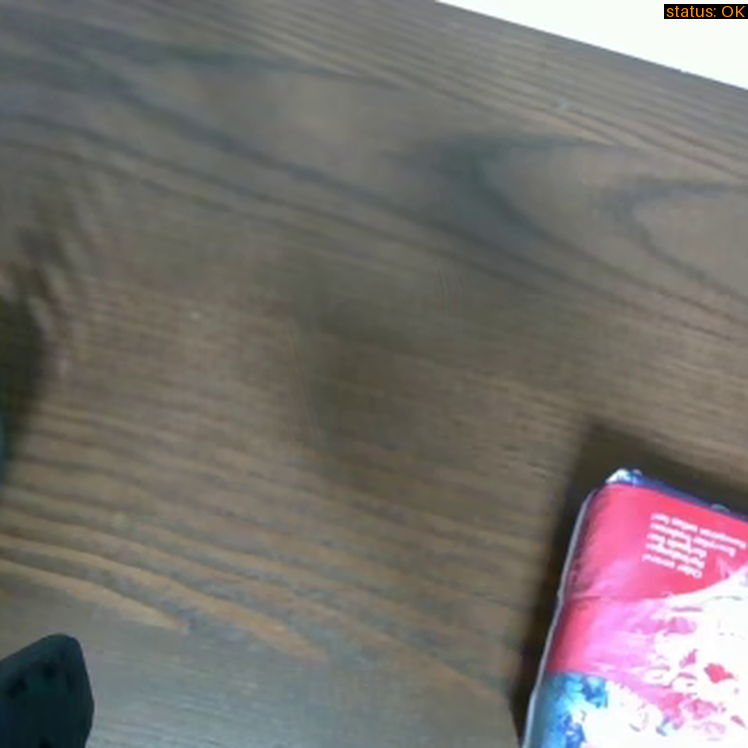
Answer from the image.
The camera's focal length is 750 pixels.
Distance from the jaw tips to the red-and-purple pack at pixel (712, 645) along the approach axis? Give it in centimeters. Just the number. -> 14.0
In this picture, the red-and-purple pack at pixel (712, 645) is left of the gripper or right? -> right
